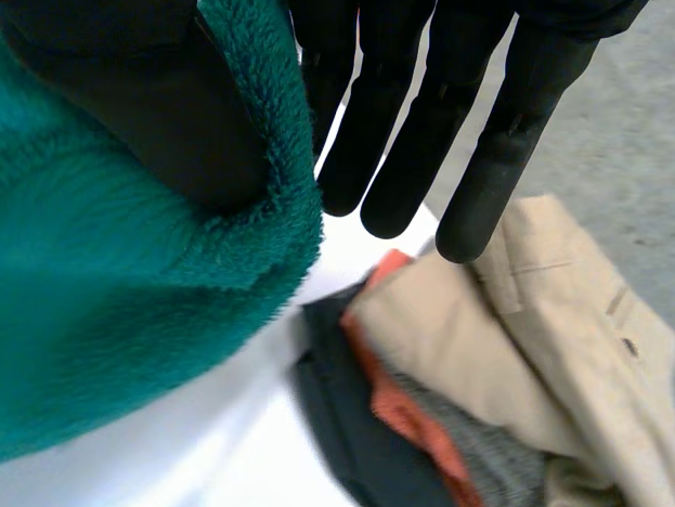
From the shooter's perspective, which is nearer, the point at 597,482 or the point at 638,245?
the point at 597,482

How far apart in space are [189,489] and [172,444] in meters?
0.027

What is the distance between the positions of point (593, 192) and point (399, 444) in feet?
1.543

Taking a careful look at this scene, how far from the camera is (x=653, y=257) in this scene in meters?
0.585

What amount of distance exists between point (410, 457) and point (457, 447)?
0.135ft

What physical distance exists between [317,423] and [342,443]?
23mm

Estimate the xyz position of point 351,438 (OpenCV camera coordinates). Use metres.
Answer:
(0.010, 0.129, 0.298)

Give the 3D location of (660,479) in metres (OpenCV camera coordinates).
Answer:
(0.164, 0.115, 0.218)

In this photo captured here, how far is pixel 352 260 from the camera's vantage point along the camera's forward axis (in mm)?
470

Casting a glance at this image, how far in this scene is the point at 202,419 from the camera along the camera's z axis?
27.2 cm

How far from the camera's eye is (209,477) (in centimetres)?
25.8

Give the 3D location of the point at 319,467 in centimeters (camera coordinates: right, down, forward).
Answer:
(-1.3, 15.6, 31.0)

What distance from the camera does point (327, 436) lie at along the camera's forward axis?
30.7cm

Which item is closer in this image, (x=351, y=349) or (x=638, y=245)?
(x=351, y=349)

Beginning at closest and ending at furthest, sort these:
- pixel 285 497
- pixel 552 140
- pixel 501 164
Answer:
pixel 501 164 → pixel 285 497 → pixel 552 140

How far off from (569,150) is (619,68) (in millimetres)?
108

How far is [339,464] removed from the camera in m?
0.305

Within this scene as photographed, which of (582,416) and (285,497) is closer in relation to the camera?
(582,416)

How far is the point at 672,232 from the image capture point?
56.3 centimetres

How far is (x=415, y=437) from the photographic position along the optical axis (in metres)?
0.296

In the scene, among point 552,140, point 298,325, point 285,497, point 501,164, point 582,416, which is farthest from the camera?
point 552,140

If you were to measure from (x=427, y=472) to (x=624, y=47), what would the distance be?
1.737 feet

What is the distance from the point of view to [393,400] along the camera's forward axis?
0.282 meters
